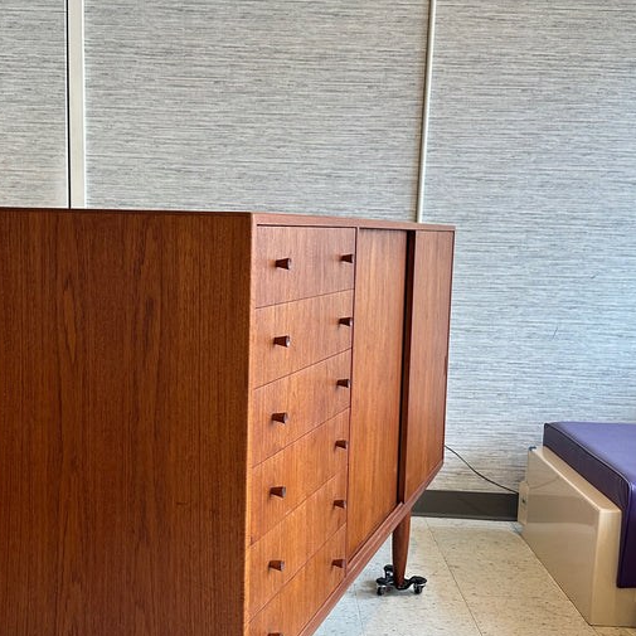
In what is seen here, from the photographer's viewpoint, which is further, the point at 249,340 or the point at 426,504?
the point at 426,504

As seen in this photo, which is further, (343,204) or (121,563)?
(343,204)

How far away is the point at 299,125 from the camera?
3.46 m

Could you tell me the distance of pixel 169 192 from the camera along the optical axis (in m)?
3.47

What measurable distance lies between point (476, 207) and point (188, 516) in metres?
2.27

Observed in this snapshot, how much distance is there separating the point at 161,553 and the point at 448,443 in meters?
2.20

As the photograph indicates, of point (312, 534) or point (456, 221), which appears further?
point (456, 221)

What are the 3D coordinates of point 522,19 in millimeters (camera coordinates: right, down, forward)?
(694, -1018, 3426)

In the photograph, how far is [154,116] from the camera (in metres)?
3.43

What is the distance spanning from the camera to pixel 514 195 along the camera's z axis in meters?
3.50

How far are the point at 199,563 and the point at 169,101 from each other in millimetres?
2276

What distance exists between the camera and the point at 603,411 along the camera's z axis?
3.57m

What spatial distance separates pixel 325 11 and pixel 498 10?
1.93 ft

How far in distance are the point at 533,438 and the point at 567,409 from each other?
16cm

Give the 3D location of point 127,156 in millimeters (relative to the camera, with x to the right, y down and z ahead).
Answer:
(-673, -569, 3446)

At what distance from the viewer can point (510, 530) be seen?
3.49 m

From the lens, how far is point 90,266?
147 centimetres

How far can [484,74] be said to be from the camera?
3448 mm

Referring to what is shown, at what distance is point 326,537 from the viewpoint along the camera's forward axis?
1898mm

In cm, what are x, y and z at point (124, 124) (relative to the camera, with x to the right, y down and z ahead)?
(-68, -68, 343)

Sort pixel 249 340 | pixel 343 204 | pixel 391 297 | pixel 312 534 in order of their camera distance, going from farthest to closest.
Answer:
1. pixel 343 204
2. pixel 391 297
3. pixel 312 534
4. pixel 249 340

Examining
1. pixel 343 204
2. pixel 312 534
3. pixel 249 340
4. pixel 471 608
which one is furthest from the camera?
pixel 343 204

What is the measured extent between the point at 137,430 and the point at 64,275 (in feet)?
0.87
